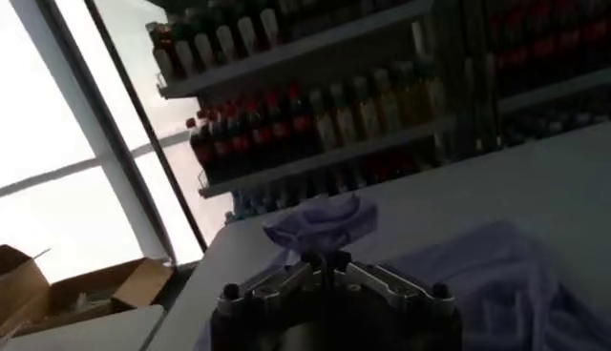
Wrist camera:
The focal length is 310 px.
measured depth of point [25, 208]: 198 cm.
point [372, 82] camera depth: 102 cm.
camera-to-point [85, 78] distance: 166 cm.
